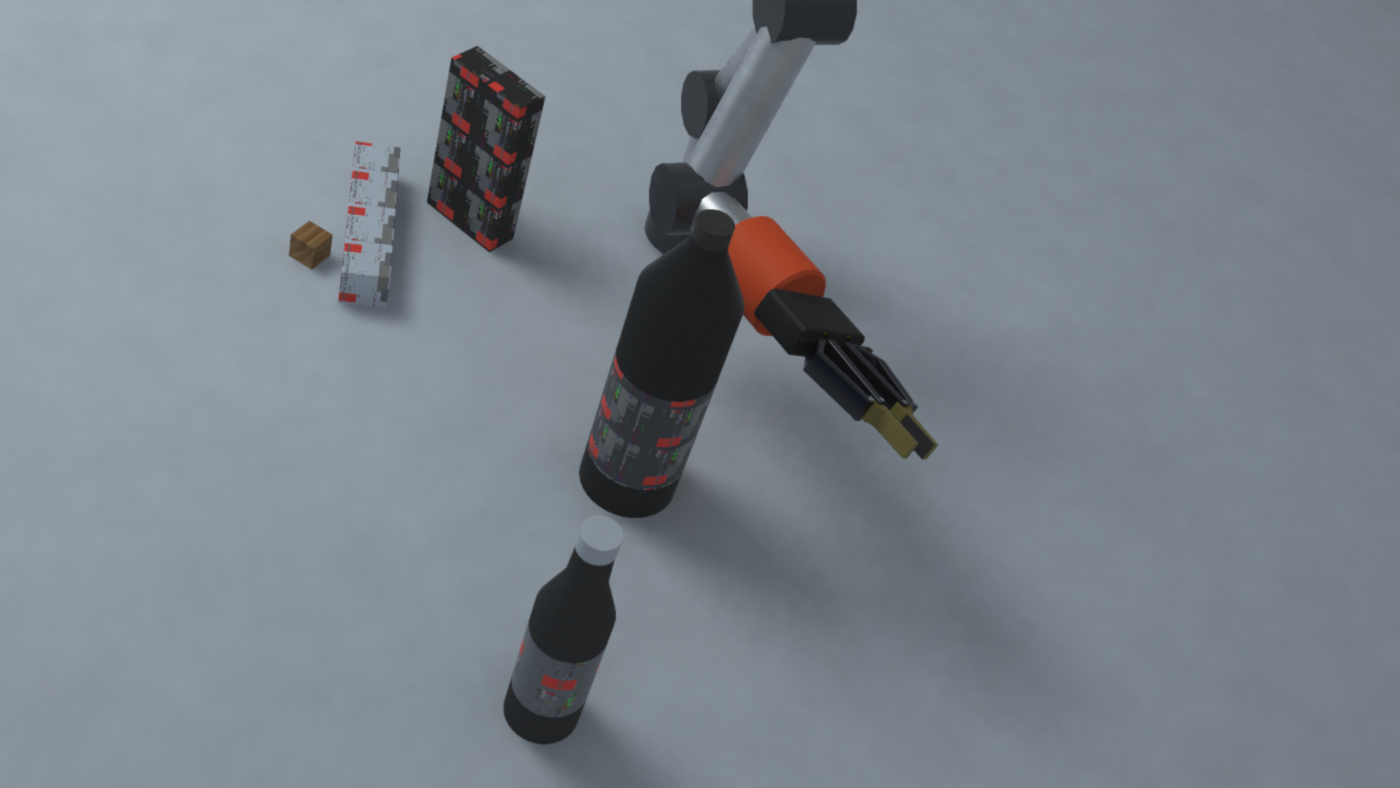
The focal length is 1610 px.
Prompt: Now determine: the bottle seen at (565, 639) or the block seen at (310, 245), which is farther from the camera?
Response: The block.

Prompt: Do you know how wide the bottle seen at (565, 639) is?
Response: 0.06 meters.

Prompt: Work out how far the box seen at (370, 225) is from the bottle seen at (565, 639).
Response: 0.55 meters.

